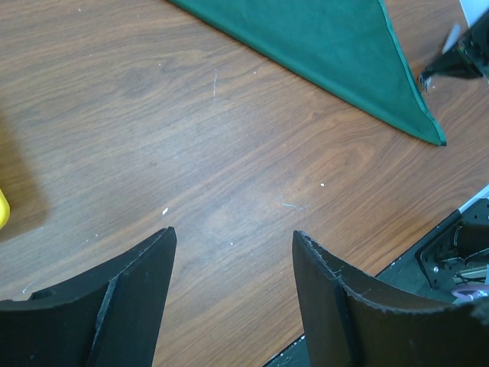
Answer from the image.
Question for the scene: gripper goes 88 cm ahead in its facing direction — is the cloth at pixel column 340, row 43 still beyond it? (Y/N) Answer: N
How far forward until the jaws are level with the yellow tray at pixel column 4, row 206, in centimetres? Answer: 6.5 cm
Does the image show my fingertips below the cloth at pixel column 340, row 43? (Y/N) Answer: Y
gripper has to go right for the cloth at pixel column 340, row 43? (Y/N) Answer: Y
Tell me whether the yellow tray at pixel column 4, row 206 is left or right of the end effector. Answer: left
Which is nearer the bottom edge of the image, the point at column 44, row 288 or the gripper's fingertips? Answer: the point at column 44, row 288
